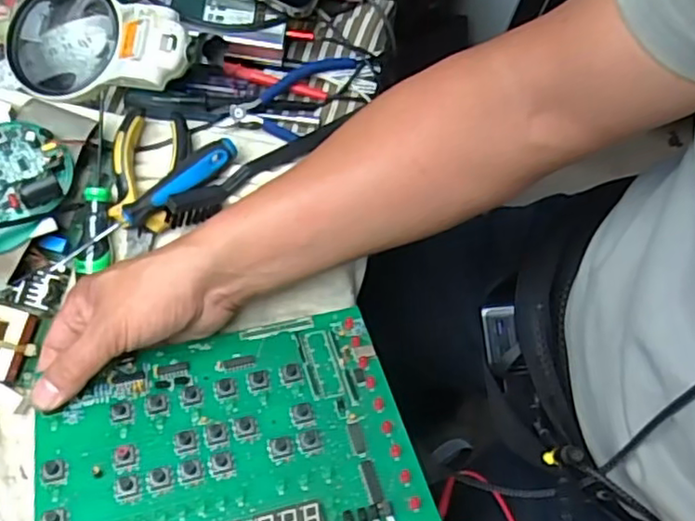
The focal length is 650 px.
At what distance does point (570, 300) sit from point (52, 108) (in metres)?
0.401

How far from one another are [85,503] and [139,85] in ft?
0.949

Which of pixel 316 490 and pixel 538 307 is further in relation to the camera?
pixel 538 307

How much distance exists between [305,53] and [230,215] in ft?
0.654

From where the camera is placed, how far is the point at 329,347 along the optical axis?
0.442 metres

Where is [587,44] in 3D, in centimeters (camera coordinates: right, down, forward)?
(12.7, -11.5, 34.6)

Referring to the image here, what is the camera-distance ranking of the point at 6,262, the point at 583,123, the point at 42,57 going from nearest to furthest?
the point at 583,123
the point at 6,262
the point at 42,57

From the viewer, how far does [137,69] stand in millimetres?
460

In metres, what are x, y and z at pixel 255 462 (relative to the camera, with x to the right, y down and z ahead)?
(-0.054, 0.121, 0.383)

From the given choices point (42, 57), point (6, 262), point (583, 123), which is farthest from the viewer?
point (42, 57)

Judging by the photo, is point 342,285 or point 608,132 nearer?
point 608,132

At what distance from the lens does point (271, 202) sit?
15.82 inches

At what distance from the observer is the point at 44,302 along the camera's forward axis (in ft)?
1.466

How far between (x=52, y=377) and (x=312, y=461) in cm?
16.4

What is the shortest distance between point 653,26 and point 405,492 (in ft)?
0.915

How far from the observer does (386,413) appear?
1.346 ft

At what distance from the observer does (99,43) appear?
1.739 feet

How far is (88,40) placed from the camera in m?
0.523

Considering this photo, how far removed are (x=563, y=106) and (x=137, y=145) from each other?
31.0 cm

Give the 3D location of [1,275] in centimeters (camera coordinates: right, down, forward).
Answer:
(-23.1, 1.0, 42.9)

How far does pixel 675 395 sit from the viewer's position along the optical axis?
1.147 ft

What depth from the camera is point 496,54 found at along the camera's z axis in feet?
1.254

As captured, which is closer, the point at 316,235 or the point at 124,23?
the point at 316,235
